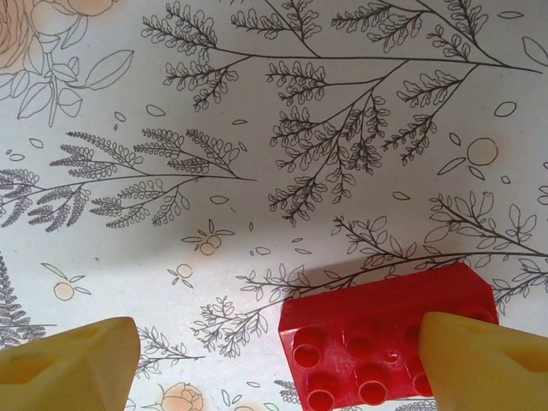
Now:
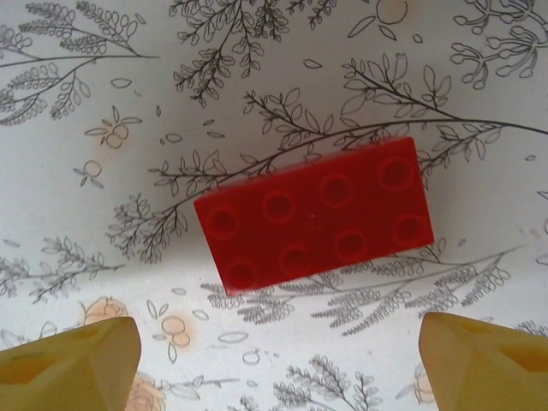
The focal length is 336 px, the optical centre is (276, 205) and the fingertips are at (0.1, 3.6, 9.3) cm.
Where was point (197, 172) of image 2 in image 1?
[281, 282]
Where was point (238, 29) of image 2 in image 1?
[333, 161]
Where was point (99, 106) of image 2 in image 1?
[197, 218]
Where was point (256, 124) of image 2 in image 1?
[342, 245]
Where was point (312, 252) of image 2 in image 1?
[390, 384]
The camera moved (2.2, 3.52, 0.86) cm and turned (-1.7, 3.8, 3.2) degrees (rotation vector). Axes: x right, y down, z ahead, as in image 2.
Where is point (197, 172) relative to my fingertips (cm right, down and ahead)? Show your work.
Match in image 1: (281, 282)
Lens distortion: small
Without the rotation = (281, 282) rotated by (1.7, -3.8, -3.2) degrees = (263, 272)
Disparity in y = 272 - 172 = 100 px
Pixels from centre = 272 - 205 = 67 px
Depth = (focal length * move down - pixels from centre * move ahead) / disparity = (336 * 3.52 - 67 * 0.86) / 100 = (1182.72 - 57.62) / 100 = 1125.1 / 100 = 11.3 cm
Right of the camera = (x - centre x) * depth / focal length = (197 - 276) * 11.3 / 336 = -2.7 cm
Down from the camera = (y - centre y) * depth / focal length = (172 - 205) * 11.3 / 336 = -1.1 cm
From the fingertips = (right, down, depth) - fingertips = (-2.7, -1.1, 11.3) - (0.1, 3.6, 9.3) = (-2.8, -4.7, 2.0) cm
Would closing now pinch that exact spot? no
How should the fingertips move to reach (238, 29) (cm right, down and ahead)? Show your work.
Match in image 1: (333, 161)
Lens distortion: small
Without the rotation = (333, 161) rotated by (1.7, -3.8, -3.2) degrees = (308, 149)
Disparity in y = 149 - 29 = 120 px
Pixels from centre = 149 - 205 = -56 px
Depth = (focal length * move down - pixels from centre * move ahead) / disparity = (336 * 3.52 - (-56) * 0.86) / 120 = (1182.72 - (-48.16)) / 120 = 1230.88 / 120 = 10.3 cm
Right of the camera = (x - centre x) * depth / focal length = (238 - 276) * 10.3 / 336 = -1.2 cm
Down from the camera = (y - centre y) * depth / focal length = (29 - 205) * 10.3 / 336 = -5.4 cm
From the fingertips = (right, down, depth) - fingertips = (-1.2, -5.4, 10.3) - (0.1, 3.6, 9.3) = (-1.3, -9.0, 1.0) cm
Would closing now pinch that exact spot? no
